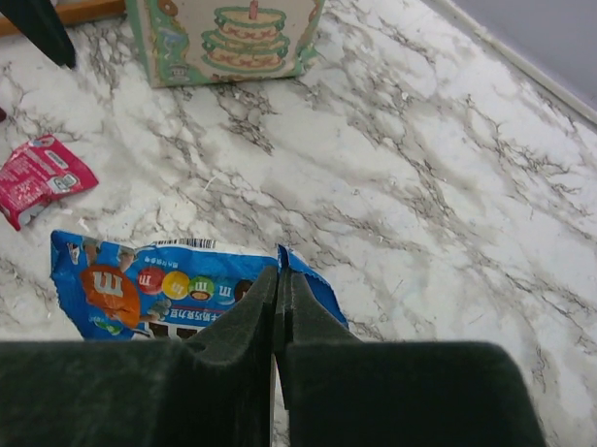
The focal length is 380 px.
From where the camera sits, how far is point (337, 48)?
49.5cm

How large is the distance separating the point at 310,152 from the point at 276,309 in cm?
35.0

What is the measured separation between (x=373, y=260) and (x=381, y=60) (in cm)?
27.0

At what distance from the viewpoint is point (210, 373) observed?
0.040 meters

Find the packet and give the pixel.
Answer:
[171, 288]

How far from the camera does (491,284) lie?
0.389 m

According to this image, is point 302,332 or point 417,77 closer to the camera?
point 302,332

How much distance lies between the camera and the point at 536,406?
34.8 cm

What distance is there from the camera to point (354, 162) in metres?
0.433

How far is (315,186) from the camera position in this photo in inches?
16.52

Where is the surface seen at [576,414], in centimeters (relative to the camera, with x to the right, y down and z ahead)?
(25.6, 17.7, 34.7)

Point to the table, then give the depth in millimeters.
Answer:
(132, 157), 420 millimeters

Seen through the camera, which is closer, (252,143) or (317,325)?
(317,325)

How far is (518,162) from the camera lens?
0.447 m

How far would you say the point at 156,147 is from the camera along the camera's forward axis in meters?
0.427

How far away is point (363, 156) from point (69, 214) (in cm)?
32.1

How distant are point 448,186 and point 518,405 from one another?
0.429 metres

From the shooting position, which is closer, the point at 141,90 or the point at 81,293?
the point at 81,293

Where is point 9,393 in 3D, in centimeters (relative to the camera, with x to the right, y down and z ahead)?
(-2.4, 1.4, 3.1)
